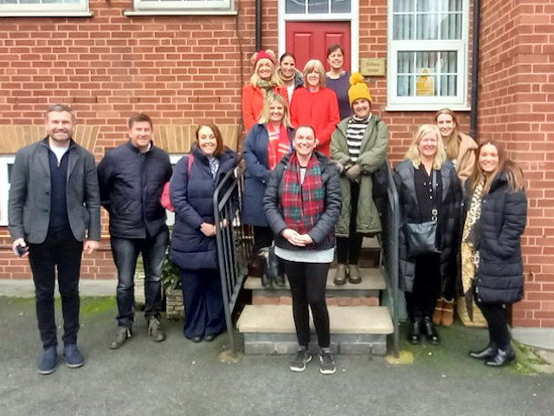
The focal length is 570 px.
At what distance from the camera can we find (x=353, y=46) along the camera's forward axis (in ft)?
19.5

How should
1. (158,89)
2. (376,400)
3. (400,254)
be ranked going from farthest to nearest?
1. (158,89)
2. (400,254)
3. (376,400)

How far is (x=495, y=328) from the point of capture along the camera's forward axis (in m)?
4.19

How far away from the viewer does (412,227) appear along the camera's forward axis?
14.3 feet

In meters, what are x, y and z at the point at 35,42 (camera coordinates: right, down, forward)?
(-2.49, -1.72, 5.88)

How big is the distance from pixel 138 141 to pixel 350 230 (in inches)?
72.9

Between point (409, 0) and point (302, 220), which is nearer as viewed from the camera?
point (302, 220)

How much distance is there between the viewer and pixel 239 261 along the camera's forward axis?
5234 millimetres

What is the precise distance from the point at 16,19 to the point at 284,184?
3.79 m

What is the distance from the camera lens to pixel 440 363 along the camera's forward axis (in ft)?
14.0

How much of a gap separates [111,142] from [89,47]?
1.00 m

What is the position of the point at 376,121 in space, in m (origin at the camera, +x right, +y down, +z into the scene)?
(0.82, -0.71, 4.67)

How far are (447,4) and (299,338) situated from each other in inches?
156

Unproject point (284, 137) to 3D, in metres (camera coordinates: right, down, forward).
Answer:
(0.06, -0.59, 4.71)

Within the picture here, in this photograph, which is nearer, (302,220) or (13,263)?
(302,220)

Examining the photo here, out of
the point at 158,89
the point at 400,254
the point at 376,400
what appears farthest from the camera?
the point at 158,89

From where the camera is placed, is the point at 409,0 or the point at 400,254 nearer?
the point at 400,254

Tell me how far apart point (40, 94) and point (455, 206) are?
4315mm

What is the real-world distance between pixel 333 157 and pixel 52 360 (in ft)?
8.71

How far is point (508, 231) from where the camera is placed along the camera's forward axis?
3930mm

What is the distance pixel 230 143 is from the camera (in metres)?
5.94

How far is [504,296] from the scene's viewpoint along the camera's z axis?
4.00m

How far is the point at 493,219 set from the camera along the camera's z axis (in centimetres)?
398
